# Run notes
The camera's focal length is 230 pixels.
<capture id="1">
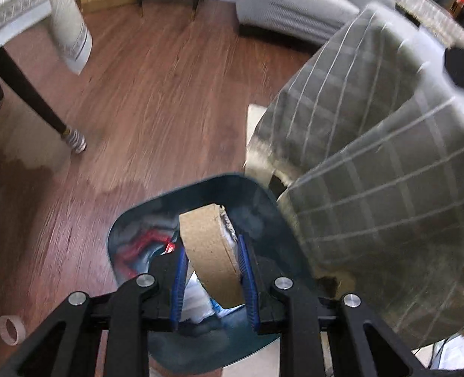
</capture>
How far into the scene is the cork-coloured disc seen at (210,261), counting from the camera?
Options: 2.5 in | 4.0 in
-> 4.0 in
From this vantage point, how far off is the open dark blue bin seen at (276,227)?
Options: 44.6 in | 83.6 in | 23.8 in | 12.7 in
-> 12.7 in
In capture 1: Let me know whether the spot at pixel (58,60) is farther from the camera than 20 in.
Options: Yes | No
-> Yes
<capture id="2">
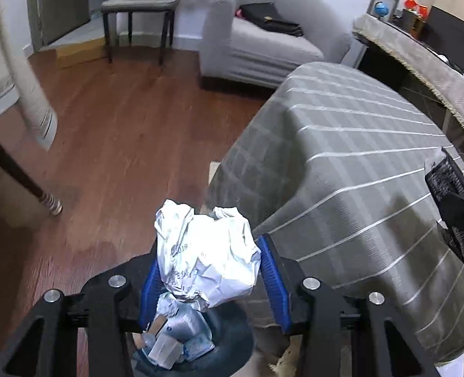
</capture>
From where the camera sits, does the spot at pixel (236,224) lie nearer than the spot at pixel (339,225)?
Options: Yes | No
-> Yes
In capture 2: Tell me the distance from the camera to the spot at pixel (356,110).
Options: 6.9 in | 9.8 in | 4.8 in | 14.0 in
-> 9.8 in
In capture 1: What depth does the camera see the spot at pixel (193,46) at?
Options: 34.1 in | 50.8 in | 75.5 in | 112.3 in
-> 34.1 in
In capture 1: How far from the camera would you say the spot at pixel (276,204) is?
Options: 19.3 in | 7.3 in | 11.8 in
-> 11.8 in
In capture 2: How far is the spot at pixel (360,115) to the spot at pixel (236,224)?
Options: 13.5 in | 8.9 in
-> 8.9 in
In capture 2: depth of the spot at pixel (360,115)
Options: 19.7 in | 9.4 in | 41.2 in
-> 9.4 in
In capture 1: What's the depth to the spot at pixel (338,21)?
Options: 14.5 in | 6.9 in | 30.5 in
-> 30.5 in
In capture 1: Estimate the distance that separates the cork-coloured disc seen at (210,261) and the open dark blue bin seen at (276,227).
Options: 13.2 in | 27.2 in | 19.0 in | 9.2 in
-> 9.2 in
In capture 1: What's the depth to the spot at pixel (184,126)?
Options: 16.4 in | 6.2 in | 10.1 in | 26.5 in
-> 26.5 in
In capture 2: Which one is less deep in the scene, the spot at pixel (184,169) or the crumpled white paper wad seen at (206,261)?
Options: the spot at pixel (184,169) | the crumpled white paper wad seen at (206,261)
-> the crumpled white paper wad seen at (206,261)
